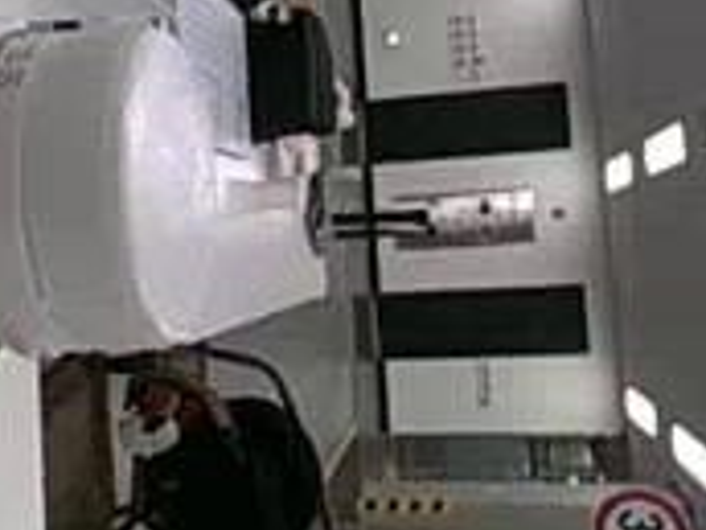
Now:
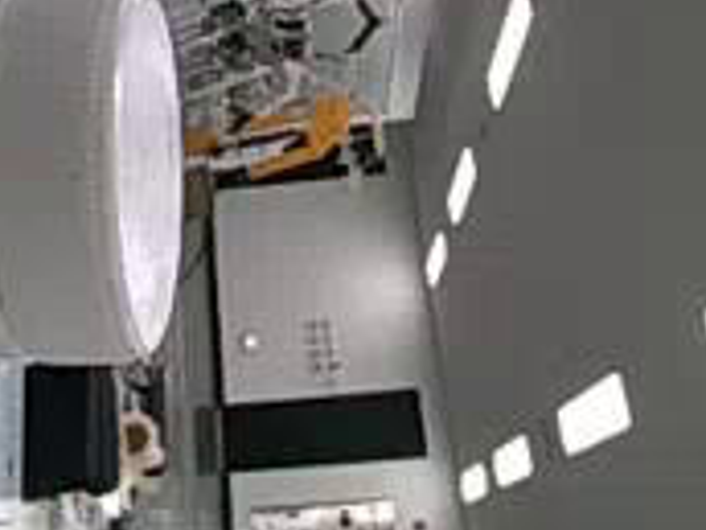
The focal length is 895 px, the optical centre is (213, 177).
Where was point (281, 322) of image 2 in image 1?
[424, 18]
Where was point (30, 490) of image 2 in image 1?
[257, 133]
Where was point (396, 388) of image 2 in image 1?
[542, 82]
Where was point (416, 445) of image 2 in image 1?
[560, 138]
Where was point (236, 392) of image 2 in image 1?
[377, 88]
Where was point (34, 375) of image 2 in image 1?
[254, 32]
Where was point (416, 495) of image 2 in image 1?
[557, 184]
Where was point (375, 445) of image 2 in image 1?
[518, 138]
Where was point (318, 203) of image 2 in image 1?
out of view
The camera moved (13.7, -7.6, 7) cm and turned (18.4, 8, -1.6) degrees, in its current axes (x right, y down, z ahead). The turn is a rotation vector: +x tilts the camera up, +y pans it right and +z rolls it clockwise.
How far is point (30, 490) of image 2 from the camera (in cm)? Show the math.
Match in image 1: (257, 133)
Lens distortion: small
Corrected for the turn = (257, 133) rotated by (-18.4, -8, 1.6) degrees = (127, 427)
Parallax in x = 127 - 30 = 97 px
Pixels from centre = 127 - 213 = -86 px
Depth = (focal length * move right - pixels from centre * move ahead) / parallax = (895 * 13.7 - (-86) * 7) / 97 = (12261.5 - (-602)) / 97 = 12863.5 / 97 = 132.6 cm
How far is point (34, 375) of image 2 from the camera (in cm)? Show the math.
Match in image 1: (254, 32)
Lens distortion: small
Corrected for the turn = (254, 32) rotated by (-18.4, -8, 1.6) degrees = (128, 322)
Parallax in x = 128 - 34 = 94 px
Pixels from centre = 128 - 213 = -85 px
Depth = (focal length * move right - pixels from centre * move ahead) / parallax = (895 * 13.7 - (-85) * 7) / 94 = (12261.5 - (-595)) / 94 = 12856.5 / 94 = 136.8 cm
